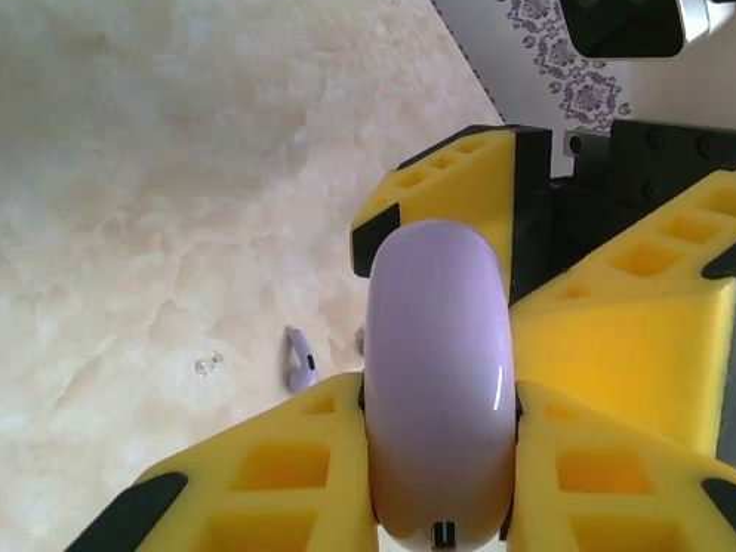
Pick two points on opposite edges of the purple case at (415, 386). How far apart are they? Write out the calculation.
Actual size ≈ 1.9 cm
Opposite edges: (362, 390), (515, 381)
Size in the image = √((515 - 362)² + (390 - 381)²) = 153 px
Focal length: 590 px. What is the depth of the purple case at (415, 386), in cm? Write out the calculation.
Depth = focal length · actual size / size in the image = 590 · 1.9 / 153 = 7.3 cm
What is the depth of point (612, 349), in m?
0.098
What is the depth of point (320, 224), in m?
0.333
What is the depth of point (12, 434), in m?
0.182
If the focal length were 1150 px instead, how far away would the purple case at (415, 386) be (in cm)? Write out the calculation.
Depth = focal length · actual size / size in the image = 1150 · 1.9 / 153 = 14.3 cm
